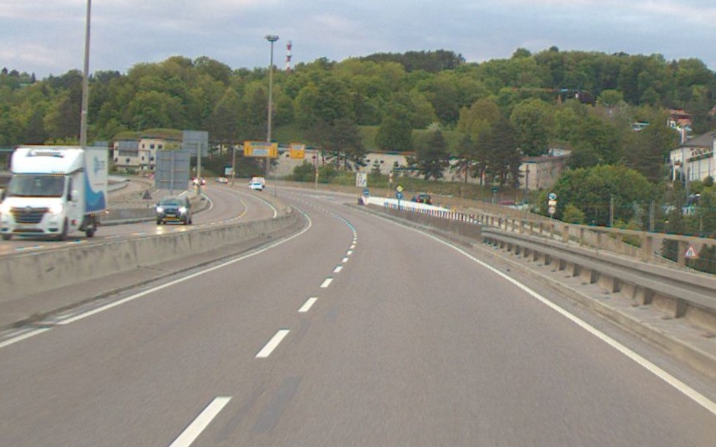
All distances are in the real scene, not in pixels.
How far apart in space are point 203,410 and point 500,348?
533 cm

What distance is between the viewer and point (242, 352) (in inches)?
589

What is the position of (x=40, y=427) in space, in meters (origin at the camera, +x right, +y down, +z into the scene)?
(-2.20, 1.35, 10.03)

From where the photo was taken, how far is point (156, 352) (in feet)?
48.8

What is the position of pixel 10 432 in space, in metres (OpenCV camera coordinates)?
(-2.34, 1.36, 9.80)

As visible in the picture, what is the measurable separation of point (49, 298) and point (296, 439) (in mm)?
12233

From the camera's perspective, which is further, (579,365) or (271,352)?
(271,352)

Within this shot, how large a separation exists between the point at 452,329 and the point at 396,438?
8.38 metres

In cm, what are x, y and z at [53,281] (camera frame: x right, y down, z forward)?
(-469, 85, 2225)

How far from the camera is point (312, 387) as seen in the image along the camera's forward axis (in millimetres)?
12055

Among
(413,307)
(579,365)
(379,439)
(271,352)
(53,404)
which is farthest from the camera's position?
(413,307)

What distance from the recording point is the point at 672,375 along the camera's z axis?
12874 mm

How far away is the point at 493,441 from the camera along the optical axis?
9316 millimetres

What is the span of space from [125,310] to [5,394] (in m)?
8.85

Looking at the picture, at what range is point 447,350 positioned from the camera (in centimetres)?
1516

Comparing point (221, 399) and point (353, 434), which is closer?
point (353, 434)

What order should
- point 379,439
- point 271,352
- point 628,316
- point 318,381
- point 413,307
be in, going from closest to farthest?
point 379,439, point 318,381, point 271,352, point 628,316, point 413,307

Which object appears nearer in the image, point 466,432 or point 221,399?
point 466,432

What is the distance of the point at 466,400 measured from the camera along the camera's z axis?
1123 cm

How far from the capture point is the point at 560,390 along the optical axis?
11.9 metres

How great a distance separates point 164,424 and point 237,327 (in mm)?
7674

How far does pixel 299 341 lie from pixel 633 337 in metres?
4.05

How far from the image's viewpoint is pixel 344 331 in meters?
17.3
